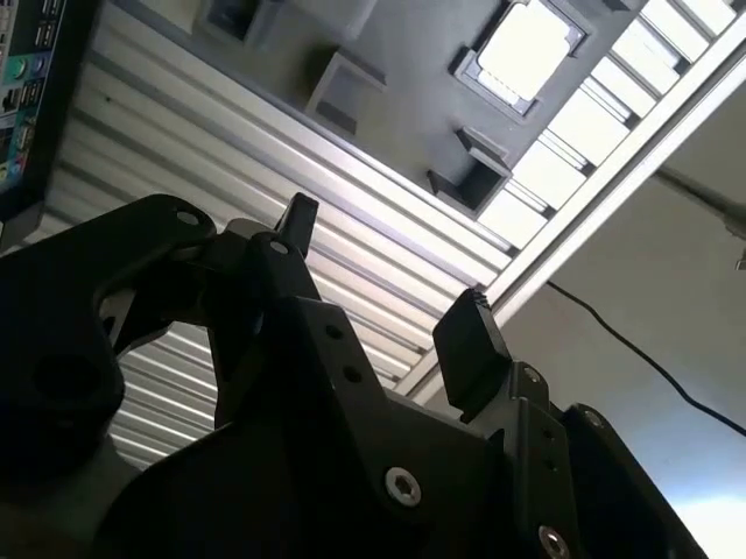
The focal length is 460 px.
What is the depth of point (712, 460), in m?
1.869
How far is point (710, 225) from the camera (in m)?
1.276
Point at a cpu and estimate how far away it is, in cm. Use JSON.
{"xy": [530, 48], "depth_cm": 26.4}
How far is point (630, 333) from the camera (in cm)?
148.4
